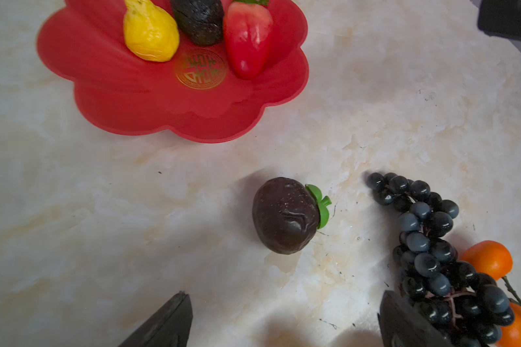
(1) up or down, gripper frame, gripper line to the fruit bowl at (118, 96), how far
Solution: Up 2.5 in.
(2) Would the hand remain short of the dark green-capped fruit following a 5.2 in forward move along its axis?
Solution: No.
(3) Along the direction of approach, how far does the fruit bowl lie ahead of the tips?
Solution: 6.3 in.
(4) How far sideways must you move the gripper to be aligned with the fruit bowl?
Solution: Left 6.1 in.
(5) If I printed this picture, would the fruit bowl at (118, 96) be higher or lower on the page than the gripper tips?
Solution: Higher.
